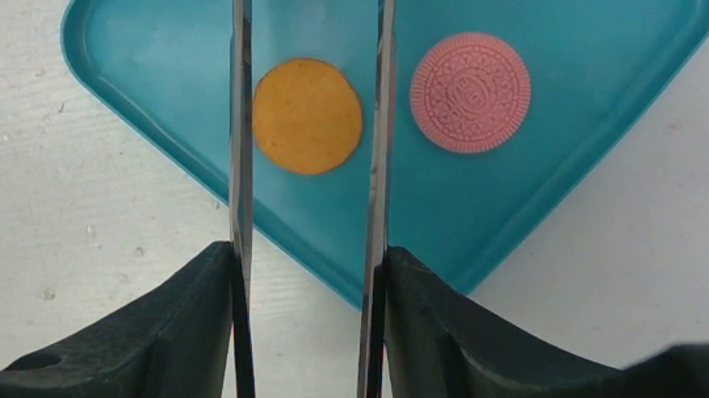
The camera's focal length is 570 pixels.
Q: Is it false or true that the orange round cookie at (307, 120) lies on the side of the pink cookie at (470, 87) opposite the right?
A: true
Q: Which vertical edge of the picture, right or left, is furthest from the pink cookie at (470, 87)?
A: left
